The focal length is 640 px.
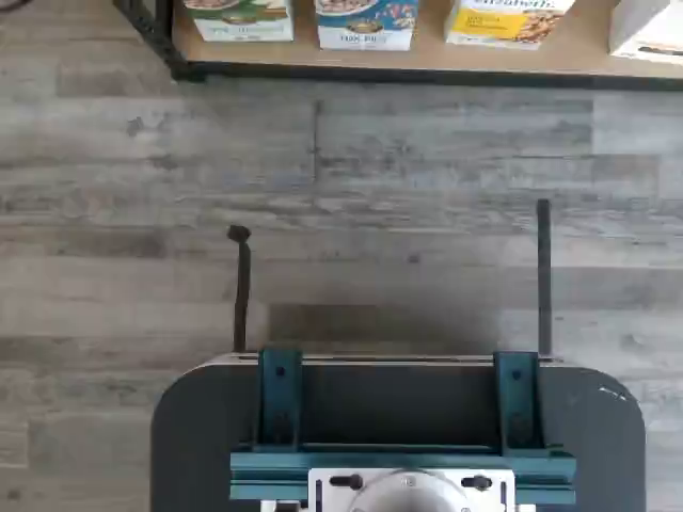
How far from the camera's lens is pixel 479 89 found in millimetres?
981

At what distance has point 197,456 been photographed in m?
0.661

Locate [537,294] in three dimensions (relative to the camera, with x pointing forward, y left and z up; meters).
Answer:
(0.974, -0.282, -0.041)

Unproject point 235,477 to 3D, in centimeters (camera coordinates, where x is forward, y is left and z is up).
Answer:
(58.3, 10.4, -18.9)

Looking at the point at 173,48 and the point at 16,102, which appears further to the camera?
the point at 16,102

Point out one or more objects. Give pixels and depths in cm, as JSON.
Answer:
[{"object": "shelf board", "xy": [576, 57], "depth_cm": 91.3}, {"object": "dark teal-bracketed mount", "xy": [406, 461], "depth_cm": 57.3}]

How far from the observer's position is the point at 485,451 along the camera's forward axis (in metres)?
0.594

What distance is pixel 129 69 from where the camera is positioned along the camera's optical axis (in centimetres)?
99.5

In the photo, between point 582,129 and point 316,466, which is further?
point 582,129

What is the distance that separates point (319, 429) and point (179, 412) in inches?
5.70

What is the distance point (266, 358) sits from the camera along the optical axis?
0.644 m

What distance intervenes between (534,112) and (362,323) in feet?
1.355

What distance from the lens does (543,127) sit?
0.978 meters

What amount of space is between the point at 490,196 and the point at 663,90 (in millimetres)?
298

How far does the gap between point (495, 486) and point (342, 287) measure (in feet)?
1.539

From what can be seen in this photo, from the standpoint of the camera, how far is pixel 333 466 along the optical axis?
573 millimetres

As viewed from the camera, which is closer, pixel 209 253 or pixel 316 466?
pixel 316 466

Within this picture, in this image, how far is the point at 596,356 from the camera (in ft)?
3.182
